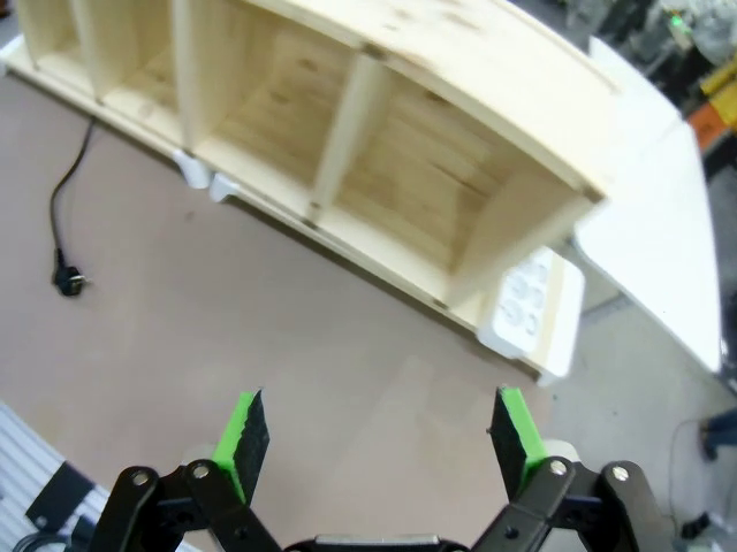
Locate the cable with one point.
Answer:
(63, 183)

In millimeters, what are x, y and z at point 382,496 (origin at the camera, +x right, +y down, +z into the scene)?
(17, 262, 471)

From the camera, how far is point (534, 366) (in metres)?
0.552

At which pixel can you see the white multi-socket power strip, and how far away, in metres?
[524,301], 0.527 metres

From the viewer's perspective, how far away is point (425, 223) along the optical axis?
546mm

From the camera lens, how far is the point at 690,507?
1674 mm

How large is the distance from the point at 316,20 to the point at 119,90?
0.400m

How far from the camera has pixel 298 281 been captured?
538 mm

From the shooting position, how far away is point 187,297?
485 mm

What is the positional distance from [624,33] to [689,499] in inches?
182.39

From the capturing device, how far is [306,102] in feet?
1.827

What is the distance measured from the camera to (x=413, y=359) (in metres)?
0.549

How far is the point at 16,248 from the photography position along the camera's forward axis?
16.74 inches

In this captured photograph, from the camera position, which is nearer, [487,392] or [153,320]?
[153,320]

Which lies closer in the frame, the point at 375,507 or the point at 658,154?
the point at 375,507

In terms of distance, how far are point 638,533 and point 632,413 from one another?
2219 mm

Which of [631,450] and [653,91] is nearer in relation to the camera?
[653,91]

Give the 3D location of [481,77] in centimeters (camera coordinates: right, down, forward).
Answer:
(8.5, -15.6, 27.9)

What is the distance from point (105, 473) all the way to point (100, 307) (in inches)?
7.99
